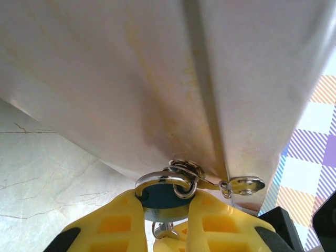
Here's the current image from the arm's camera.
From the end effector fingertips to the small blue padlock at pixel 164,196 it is eleven millimetres.
